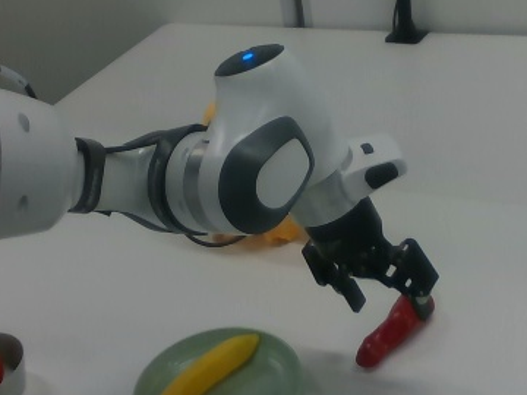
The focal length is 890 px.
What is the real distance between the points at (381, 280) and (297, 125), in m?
0.211
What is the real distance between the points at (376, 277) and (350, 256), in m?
0.047
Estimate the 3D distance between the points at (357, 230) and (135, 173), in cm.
22.9
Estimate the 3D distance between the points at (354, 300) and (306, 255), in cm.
8.4
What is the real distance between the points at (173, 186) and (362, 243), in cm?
21.2
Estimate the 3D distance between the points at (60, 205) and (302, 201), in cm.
28.8
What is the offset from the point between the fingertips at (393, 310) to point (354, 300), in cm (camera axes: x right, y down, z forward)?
-4.1, -1.0, 2.0
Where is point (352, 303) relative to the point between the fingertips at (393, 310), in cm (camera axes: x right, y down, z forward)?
-4.4, -0.7, 1.6
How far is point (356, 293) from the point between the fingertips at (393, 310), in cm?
4.8
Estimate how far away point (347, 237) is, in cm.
88.9
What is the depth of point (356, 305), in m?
1.015
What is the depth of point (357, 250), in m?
0.899
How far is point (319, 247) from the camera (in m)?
0.912
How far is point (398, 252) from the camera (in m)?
0.897
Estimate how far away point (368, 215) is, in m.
0.896
